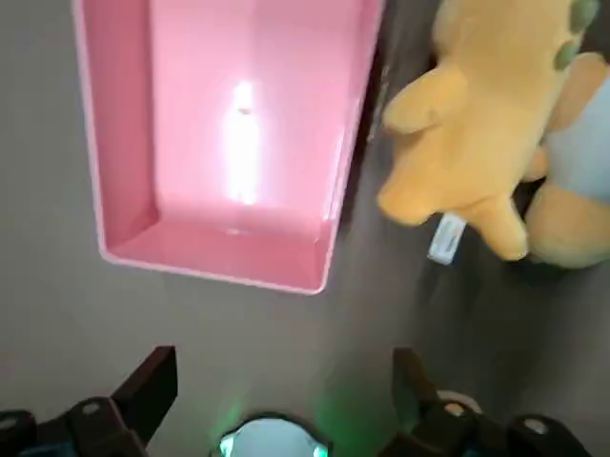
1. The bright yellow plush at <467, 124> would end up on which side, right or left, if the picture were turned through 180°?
left
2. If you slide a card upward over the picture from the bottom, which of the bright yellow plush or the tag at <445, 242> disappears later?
the bright yellow plush
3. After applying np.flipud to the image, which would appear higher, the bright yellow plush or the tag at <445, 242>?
the tag
